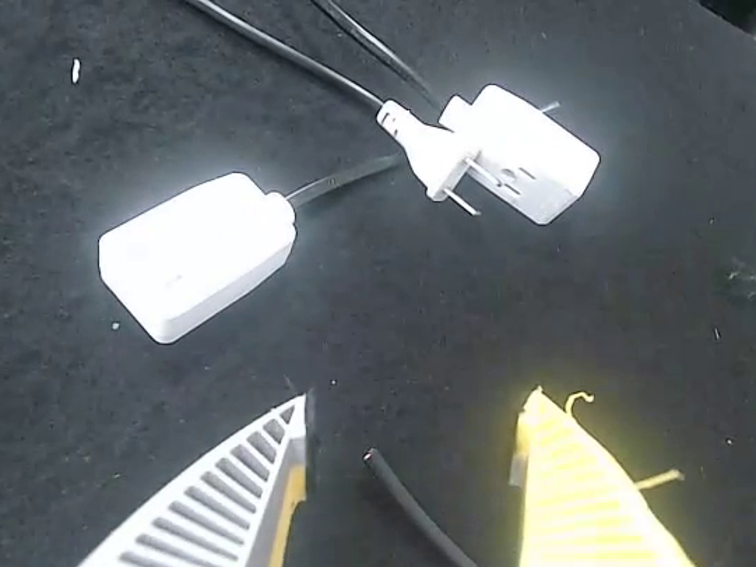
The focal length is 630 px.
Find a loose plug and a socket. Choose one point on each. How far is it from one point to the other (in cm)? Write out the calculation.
Loose plug: pixel (425, 148), depth ≈ 21.9 cm
Socket: pixel (199, 256), depth ≈ 17.3 cm
Offset across the image ≈ 7.7 cm
Depth offset = 21.9 − 17.3 = 4.6 cm
Total distance = √(offset across the image² + depth offset²) = √(7.7² + 4.6²) = 9.0 cm
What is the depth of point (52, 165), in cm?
19.0
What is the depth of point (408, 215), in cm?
22.4
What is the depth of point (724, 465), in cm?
22.2
